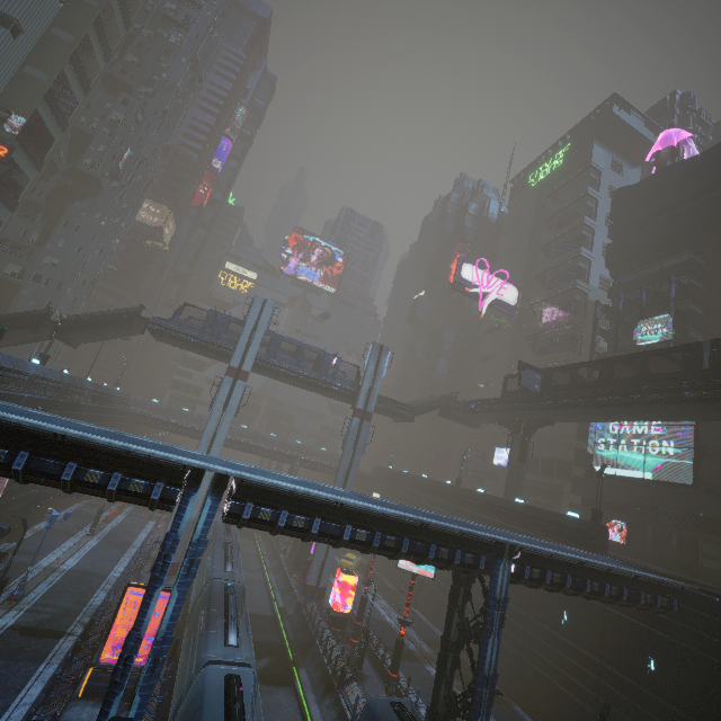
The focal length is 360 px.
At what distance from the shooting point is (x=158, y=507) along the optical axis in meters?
12.9

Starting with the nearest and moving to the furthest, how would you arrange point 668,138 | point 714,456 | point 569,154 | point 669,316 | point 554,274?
point 714,456 < point 669,316 < point 668,138 < point 554,274 < point 569,154

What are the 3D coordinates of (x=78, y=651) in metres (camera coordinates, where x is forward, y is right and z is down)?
(19.38, -15.17, 15.65)

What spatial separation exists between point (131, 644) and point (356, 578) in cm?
3926

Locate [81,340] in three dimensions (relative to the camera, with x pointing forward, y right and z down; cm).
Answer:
(3644, -2818, -199)

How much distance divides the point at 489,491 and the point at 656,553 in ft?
88.9

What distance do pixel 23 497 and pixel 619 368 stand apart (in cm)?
5925

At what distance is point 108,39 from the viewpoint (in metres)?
46.2

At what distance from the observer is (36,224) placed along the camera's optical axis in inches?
2078

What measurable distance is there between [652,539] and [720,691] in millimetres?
15641

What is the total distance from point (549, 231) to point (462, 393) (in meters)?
35.4

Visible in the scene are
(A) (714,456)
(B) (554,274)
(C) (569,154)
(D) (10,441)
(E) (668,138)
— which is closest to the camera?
(D) (10,441)

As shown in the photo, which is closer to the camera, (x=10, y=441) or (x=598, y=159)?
(x=10, y=441)

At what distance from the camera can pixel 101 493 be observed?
39.7 ft

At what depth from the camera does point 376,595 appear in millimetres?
41438

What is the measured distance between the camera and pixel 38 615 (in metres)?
21.7

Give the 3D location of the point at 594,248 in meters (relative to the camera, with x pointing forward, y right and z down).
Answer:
(58.47, 37.91, -18.18)

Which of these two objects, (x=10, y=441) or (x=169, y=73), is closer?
(x=10, y=441)

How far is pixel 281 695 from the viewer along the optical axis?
2239cm

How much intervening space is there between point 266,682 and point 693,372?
3470 cm

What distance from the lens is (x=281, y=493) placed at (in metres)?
13.6

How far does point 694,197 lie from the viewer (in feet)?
129

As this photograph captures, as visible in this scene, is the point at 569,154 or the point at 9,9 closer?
the point at 9,9
